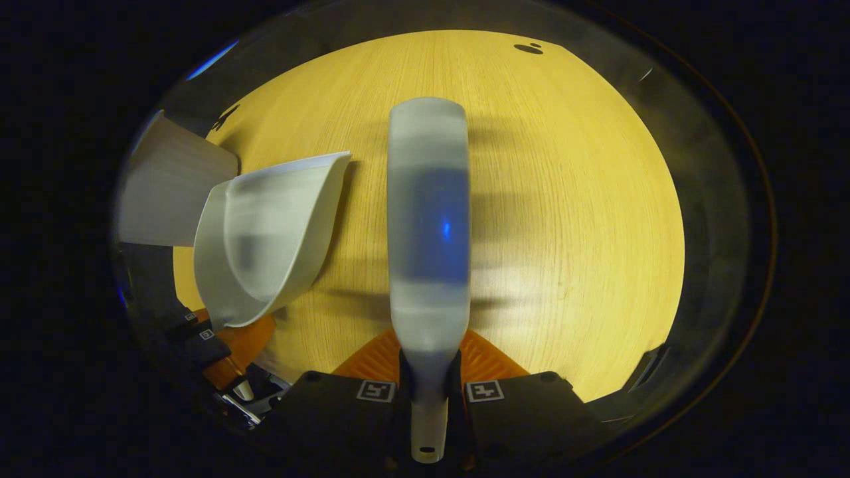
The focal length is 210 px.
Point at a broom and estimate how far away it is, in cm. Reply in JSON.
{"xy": [429, 226], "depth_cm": 8.0}
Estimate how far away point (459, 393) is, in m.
0.062
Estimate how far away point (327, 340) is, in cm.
16.5
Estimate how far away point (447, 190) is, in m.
0.079
